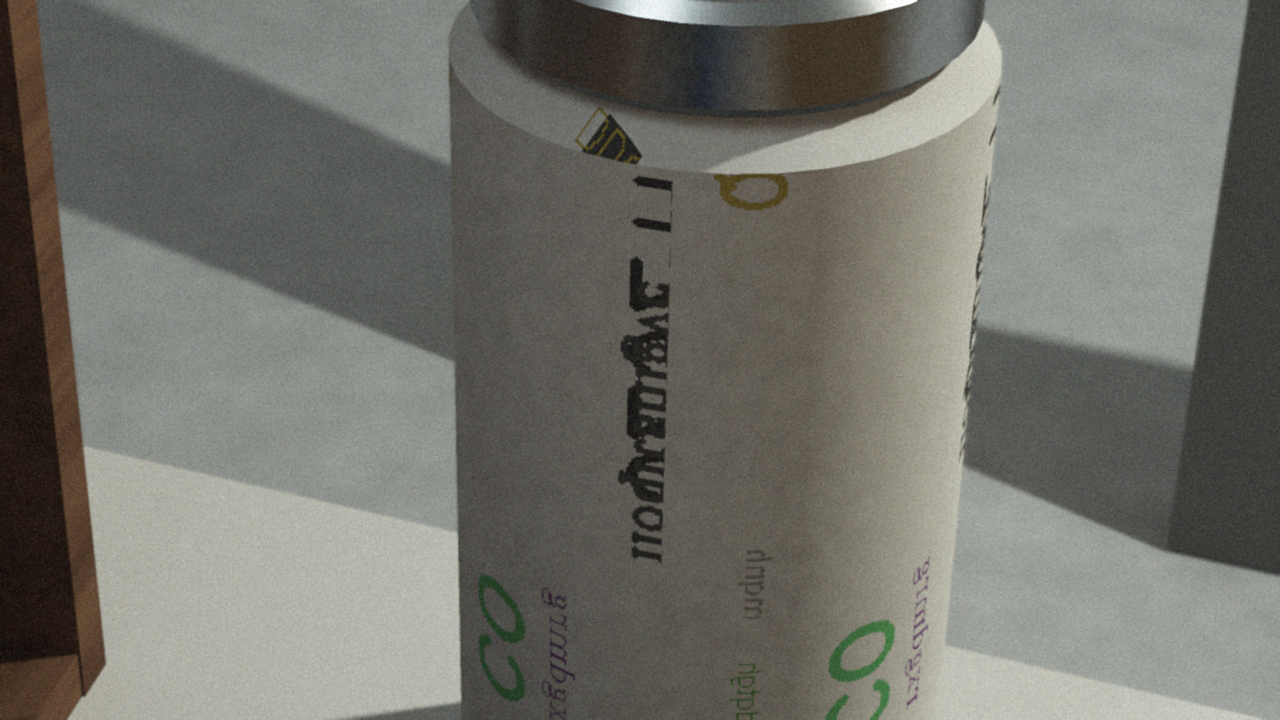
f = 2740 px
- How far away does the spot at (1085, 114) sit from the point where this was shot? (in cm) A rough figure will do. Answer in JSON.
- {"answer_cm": 234}
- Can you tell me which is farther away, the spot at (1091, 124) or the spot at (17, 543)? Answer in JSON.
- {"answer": "spot at (1091, 124)"}
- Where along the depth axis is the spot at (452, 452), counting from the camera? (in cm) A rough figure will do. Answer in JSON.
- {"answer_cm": 188}
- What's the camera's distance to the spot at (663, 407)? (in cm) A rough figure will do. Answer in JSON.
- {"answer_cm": 35}
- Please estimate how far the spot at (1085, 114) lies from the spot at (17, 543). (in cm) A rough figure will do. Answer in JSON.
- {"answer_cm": 198}
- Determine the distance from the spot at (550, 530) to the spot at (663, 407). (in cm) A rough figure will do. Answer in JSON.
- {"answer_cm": 3}
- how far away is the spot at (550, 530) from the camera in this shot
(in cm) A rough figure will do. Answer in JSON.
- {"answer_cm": 36}
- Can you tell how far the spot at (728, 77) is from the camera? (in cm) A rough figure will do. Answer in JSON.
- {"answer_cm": 32}
